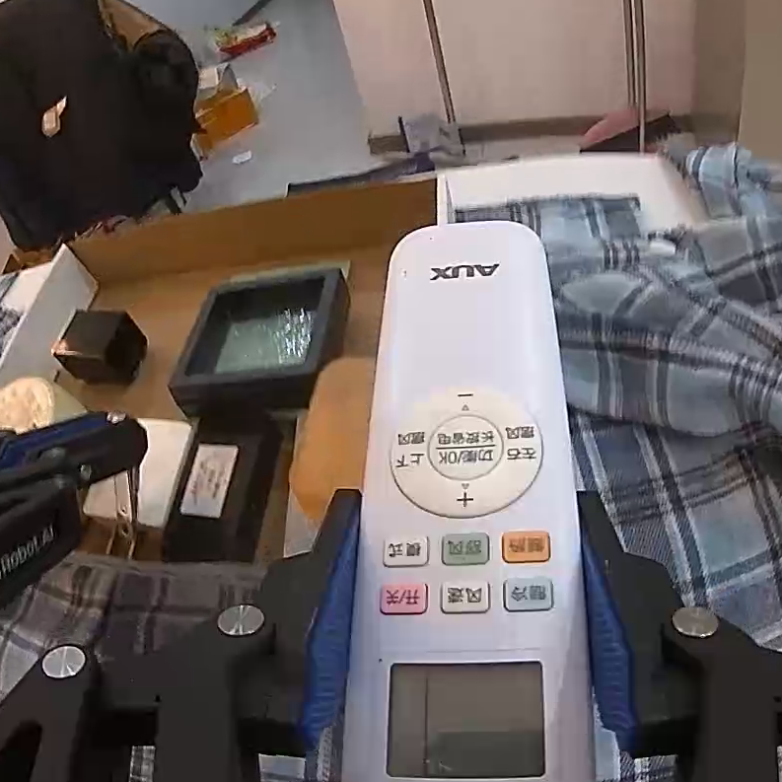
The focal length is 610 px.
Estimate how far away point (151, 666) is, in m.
0.068
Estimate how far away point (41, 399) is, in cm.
22.2
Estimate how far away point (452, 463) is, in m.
0.110
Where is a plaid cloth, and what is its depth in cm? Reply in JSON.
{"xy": [754, 442], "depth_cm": 20.0}
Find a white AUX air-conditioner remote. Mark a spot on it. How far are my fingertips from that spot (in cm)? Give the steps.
Where the fingertips would meet: at (464, 518), depth: about 12.9 cm
White AUX air-conditioner remote: at (469, 700), depth: about 8.5 cm
Forward = object depth - fingertip depth = 8.5 - 12.9 = -4.4 cm
Right of the fingertips: about 0.1 cm
Down from the fingertips: about 1.9 cm
Total distance = sqrt(forward^2 + right^2 + down^2) = sqrt((-4.4)^2 + 0.1^2 + 1.9^2) = 4.8 cm
